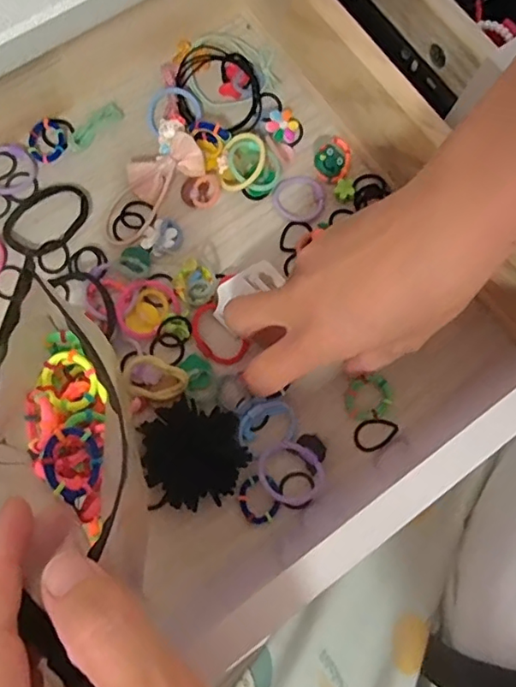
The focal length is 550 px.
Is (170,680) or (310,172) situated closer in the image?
(170,680)

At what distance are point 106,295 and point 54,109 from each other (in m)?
0.13

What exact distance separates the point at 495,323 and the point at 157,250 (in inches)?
8.09

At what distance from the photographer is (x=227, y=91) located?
357 millimetres

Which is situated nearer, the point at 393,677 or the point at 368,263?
the point at 368,263

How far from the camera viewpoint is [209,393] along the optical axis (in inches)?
12.25

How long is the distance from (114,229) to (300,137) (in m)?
0.14

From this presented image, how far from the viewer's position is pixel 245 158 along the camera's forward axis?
1.133 ft

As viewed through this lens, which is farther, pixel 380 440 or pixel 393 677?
pixel 393 677

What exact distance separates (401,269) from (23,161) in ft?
0.81

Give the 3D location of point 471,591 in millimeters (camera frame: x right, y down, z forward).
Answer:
(143, 167, 383)

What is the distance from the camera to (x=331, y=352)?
255mm

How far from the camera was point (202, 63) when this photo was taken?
1.167 ft

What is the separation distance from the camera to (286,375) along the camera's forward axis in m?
0.27

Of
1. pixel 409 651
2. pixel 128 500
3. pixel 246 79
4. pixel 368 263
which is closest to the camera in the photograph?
pixel 128 500

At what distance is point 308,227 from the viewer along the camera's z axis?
34.4 centimetres

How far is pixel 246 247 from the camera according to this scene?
33.9cm

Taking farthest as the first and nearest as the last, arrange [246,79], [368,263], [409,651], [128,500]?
1. [409,651]
2. [246,79]
3. [368,263]
4. [128,500]

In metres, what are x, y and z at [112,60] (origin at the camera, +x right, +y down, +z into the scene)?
(-0.093, -0.182, 0.344)

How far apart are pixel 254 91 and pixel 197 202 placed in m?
0.09

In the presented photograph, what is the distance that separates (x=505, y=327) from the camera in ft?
1.08

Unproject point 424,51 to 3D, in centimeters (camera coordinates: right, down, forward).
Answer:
(10.2, -18.0, 33.9)
